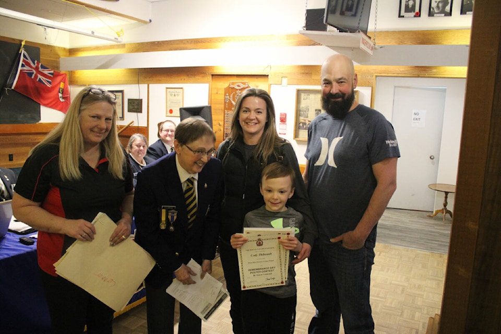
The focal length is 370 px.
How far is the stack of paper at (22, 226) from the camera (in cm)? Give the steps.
Edge pixels: (12, 217), (36, 231)
True size ≈ 21.1 cm
Apparent size = √((36 - 12)² + (231 - 217)²) = 28 px
Distance = focal length · true size / apparent size = 370 · 21.1 / 28 = 278.8 cm
